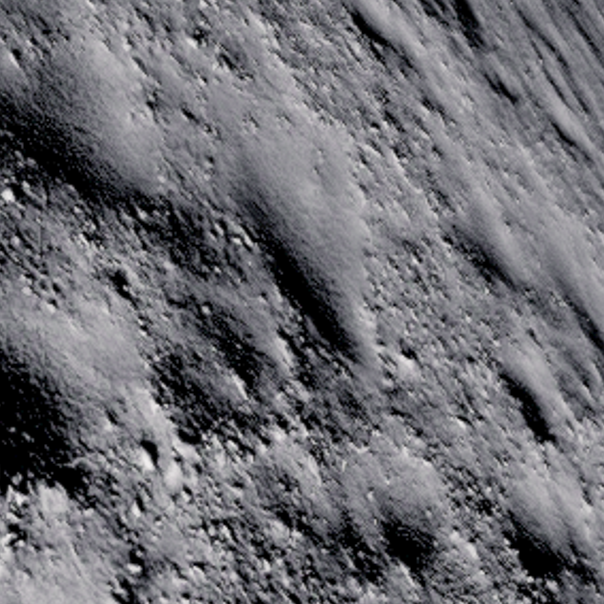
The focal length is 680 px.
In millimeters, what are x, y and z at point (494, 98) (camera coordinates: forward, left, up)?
(7715, -2070, 2273)

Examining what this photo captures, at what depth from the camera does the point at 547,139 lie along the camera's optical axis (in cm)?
854

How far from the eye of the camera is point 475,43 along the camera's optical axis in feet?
26.2

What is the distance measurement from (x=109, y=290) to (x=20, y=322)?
47 cm

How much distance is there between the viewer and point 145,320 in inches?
119

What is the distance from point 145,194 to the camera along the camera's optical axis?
10.6ft

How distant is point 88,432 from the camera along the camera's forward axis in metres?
2.64

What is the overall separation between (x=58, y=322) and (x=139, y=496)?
2.41 feet

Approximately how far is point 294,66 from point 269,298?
1.95 meters

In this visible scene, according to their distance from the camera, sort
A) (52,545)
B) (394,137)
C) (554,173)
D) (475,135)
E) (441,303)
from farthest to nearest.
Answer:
(554,173) → (475,135) → (394,137) → (441,303) → (52,545)

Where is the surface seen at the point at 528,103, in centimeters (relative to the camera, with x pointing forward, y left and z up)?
(856, -267, 245)

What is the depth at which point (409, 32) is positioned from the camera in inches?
261

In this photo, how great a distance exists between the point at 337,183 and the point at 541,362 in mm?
2455

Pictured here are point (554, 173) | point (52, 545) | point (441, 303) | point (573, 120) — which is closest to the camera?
point (52, 545)

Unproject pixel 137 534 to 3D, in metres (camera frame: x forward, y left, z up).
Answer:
(2.70, 0.64, -0.85)

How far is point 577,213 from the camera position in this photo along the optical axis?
325 inches

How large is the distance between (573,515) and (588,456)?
70 centimetres

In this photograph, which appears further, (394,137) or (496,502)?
(394,137)

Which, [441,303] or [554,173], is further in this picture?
[554,173]

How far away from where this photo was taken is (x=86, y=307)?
9.13 ft

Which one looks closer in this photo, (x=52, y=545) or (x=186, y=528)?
(x=52, y=545)

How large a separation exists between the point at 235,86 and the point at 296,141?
577mm

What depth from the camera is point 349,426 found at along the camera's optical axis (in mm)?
3930
